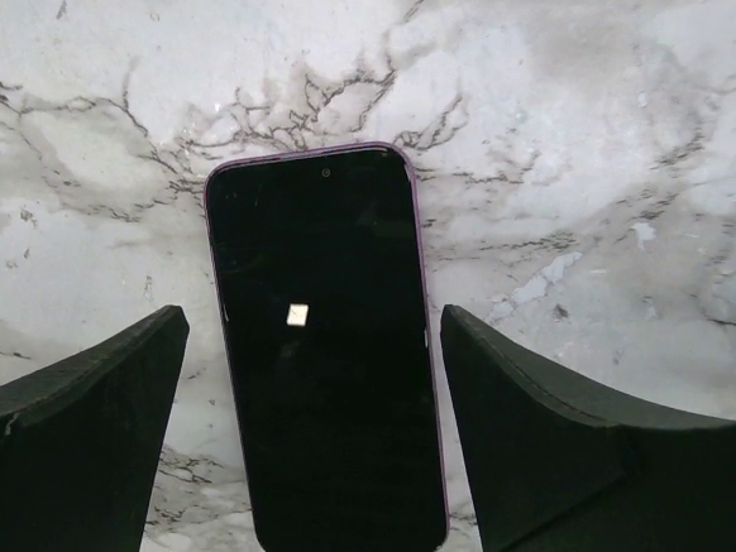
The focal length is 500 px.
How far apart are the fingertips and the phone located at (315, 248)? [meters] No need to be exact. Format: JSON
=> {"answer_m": 0.03}
